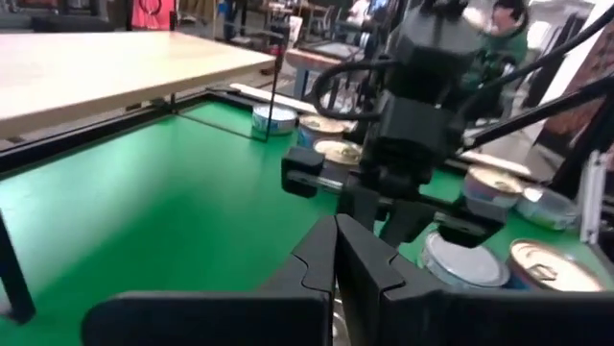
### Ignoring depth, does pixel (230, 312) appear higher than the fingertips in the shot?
No.

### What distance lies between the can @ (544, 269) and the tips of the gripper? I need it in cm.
The can @ (544, 269) is 31.2 cm away.

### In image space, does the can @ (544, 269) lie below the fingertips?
Yes.

